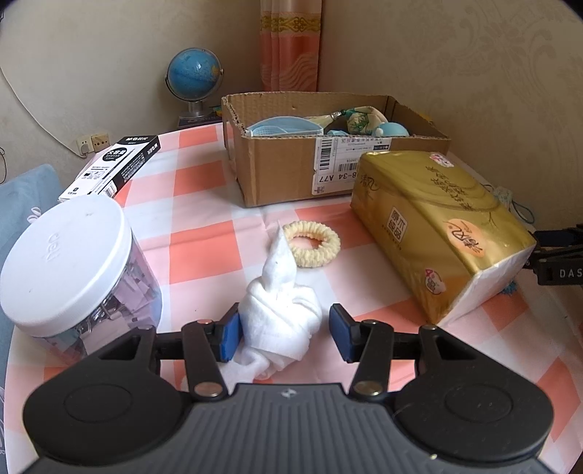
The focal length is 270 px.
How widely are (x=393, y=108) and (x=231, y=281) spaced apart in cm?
31.1

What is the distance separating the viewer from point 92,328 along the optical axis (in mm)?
108

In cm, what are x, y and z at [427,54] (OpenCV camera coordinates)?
(24.8, -33.7, 34.6)

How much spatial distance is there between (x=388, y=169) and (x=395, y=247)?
0.057 m

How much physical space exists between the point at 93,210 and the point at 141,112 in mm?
1129

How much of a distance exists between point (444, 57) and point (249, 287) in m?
0.473

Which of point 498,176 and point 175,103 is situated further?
point 175,103

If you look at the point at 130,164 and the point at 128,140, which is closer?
the point at 130,164

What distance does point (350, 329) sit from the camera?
0.106m

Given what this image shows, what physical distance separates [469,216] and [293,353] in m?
0.139

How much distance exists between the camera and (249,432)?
47 mm

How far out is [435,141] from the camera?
0.235 m

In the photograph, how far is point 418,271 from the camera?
163mm

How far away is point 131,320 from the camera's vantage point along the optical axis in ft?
0.437

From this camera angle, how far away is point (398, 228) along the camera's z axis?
178 mm

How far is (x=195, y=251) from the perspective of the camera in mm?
204

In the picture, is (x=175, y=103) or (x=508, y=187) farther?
(x=175, y=103)

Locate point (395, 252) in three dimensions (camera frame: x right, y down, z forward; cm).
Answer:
(7.7, 0.5, 18.6)

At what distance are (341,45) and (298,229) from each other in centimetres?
66.9

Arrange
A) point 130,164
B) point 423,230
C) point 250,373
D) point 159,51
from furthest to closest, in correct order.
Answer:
point 159,51
point 130,164
point 423,230
point 250,373

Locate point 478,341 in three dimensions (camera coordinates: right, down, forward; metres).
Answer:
(0.135, 0.068, 0.150)

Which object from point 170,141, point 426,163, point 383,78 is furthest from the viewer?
point 383,78

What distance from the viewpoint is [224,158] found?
0.308 m
